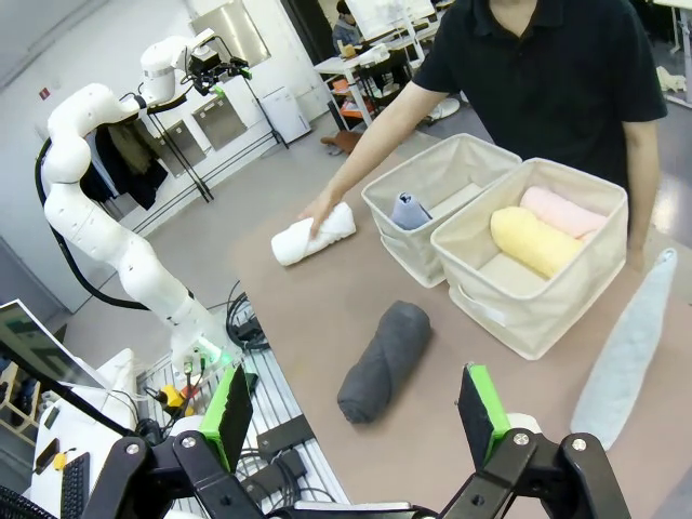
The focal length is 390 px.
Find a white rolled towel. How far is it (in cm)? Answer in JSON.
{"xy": [292, 245], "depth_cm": 93.6}
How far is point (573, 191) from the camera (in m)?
0.615
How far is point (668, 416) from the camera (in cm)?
37.8
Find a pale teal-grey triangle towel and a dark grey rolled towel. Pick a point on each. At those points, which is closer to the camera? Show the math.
Pale teal-grey triangle towel: at (626, 346), depth ≈ 37.6 cm
Dark grey rolled towel: at (384, 360), depth ≈ 57.8 cm
Compare the depths: 37.6 < 57.8
Closer to the camera: pale teal-grey triangle towel
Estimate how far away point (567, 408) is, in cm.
46.7
